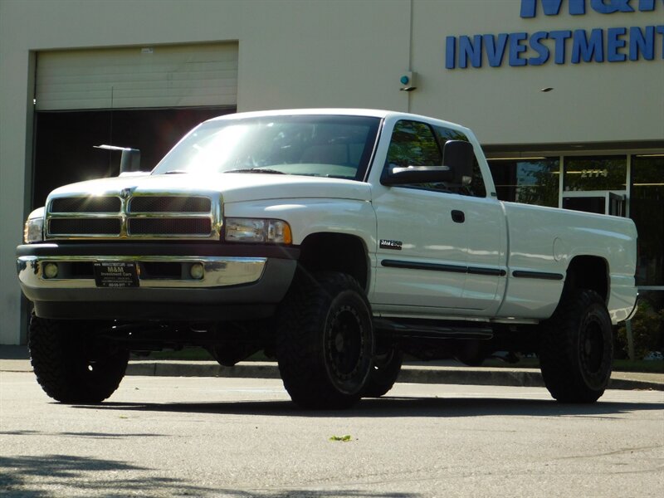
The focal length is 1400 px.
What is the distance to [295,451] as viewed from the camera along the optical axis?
20.8 feet

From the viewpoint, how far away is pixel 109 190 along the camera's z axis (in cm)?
892

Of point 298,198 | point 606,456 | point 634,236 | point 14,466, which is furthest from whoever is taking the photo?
point 634,236

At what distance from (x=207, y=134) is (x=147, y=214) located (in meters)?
1.88

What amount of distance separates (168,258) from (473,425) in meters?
2.10

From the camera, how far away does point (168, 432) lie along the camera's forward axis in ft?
23.4

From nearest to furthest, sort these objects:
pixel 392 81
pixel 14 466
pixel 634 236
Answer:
pixel 14 466 → pixel 634 236 → pixel 392 81

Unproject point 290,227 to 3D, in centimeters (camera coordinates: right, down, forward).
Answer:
(-25, -13, 862)

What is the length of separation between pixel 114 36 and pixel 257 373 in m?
10.4

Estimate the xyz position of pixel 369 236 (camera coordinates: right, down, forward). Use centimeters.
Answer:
(25, -8, 920)

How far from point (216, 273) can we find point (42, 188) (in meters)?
18.0

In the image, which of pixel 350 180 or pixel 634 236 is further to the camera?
pixel 634 236

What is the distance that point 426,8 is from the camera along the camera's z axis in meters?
22.5

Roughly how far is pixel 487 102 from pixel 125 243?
13921mm

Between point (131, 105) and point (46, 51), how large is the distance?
212cm

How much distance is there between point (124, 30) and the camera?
24.8 metres

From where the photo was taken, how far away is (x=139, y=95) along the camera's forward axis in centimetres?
2488

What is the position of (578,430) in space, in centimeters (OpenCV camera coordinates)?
(141, 104, 802)

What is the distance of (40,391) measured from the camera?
1192 centimetres

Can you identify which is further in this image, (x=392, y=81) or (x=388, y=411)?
(x=392, y=81)

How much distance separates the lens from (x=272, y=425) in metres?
7.68

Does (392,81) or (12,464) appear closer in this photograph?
(12,464)

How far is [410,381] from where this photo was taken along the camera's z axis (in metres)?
16.4
